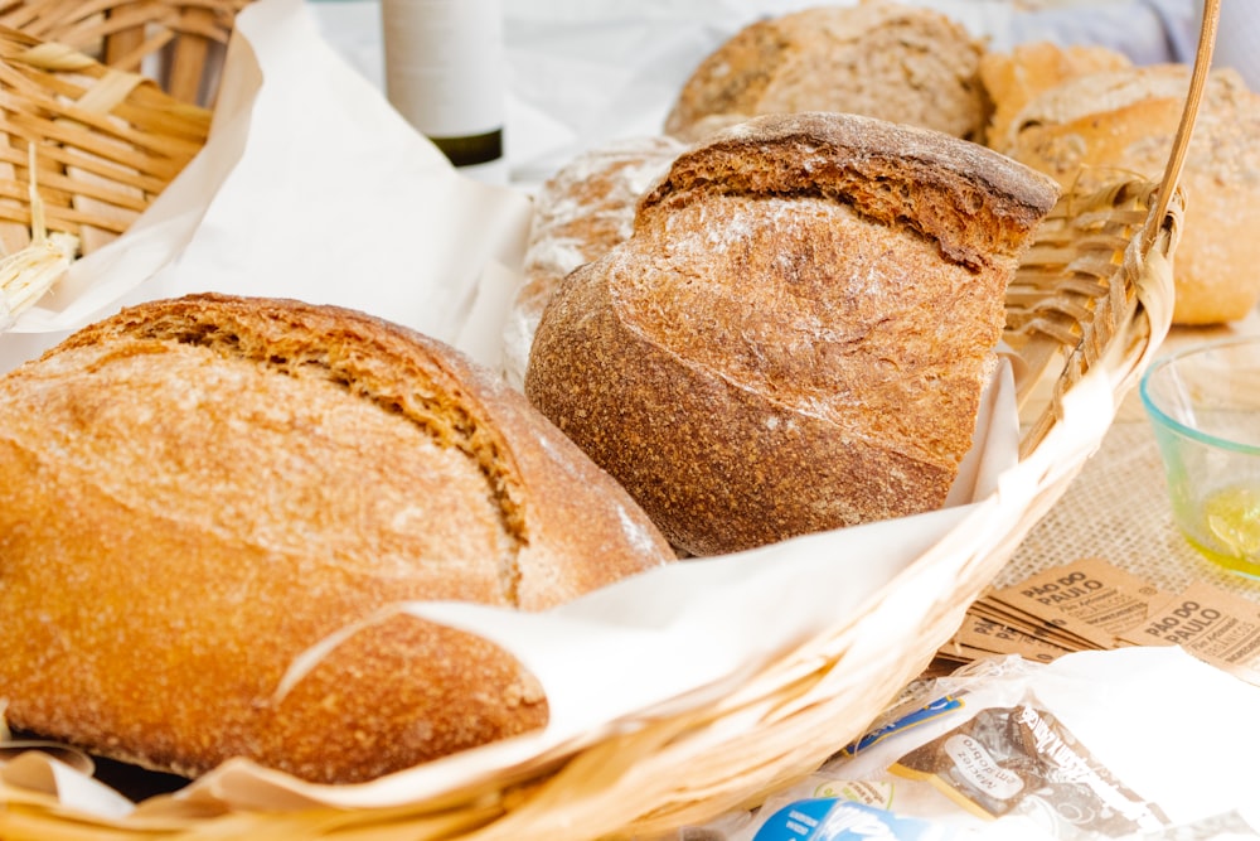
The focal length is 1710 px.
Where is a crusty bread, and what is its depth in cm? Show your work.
Position in the image: (790, 325)
Opposite edges: (594, 458), (1036, 174)
Size in the image = √((1036 − 594)² + (458 − 174)²) = 525 px
Real size ≈ 19.0 cm
Depth = focal length × real size / size in the image = 1710 × 19.0 / 525 = 61.9 cm
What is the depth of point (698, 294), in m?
0.624
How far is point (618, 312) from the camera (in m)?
0.633
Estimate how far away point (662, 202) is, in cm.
67.3
